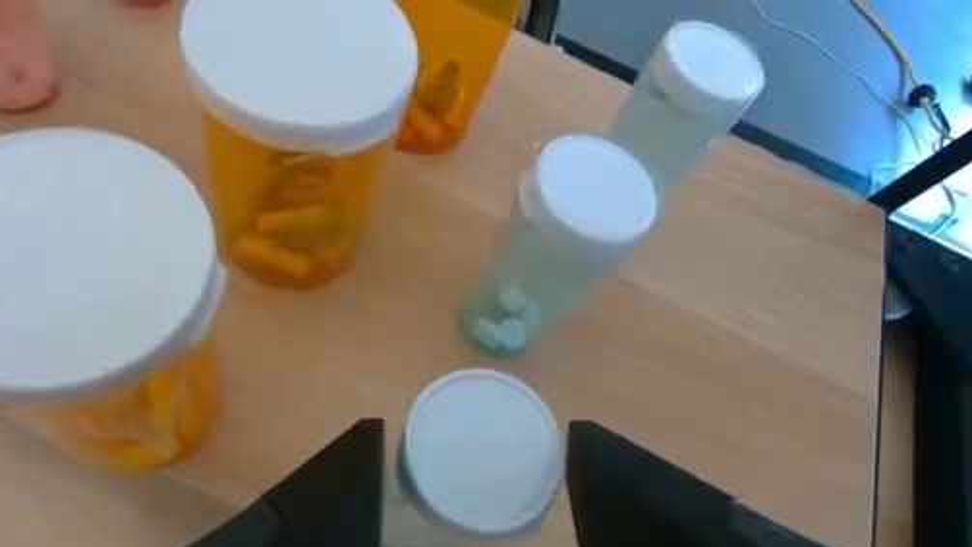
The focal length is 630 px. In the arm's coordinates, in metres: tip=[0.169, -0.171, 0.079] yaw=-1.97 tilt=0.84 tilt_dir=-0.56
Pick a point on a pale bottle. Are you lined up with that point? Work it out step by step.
Pale bottle: at (476, 455)
Spot straight below the gripper: (475, 449)
Offset right in the picture ≈ -0.001 m
Offset up in the picture ≈ -0.002 m
Picture right, in the arm's axes = (cos(yaw), sin(yaw)) = (cos(-1.97), sin(-1.97)) = (-0.389, -0.921)
Picture up, in the arm's axes = (-sin(yaw), cos(yaw)) = (0.921, -0.389)
Move = offset right × picture right + offset up × picture up = -0.001 × (-0.389, -0.921) + (-0.002) × (0.921, -0.389) = (-0.001, 0.002) m
Target = tip + move = (0.169, -0.171) + (-0.001, 0.002) = (0.168, -0.169) m
Distance to move = √((-0.001)² + 0.002²) = 0.002 m
Lined up (within 0.02 m)? 0.002 < 0.02, so yes
